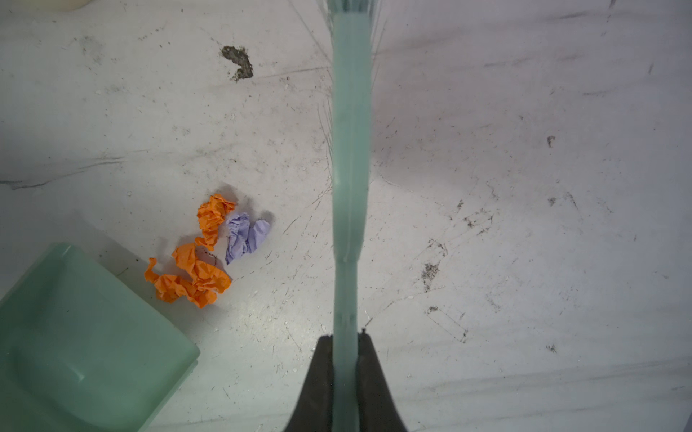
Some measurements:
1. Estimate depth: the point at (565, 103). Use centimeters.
23.7 cm
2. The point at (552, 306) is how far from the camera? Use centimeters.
25.2 cm
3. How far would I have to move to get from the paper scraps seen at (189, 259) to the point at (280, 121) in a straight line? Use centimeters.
13.9 cm
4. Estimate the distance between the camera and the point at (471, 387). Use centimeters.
25.2 cm
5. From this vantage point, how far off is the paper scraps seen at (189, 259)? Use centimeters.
21.3 cm
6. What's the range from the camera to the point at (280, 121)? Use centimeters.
22.0 cm
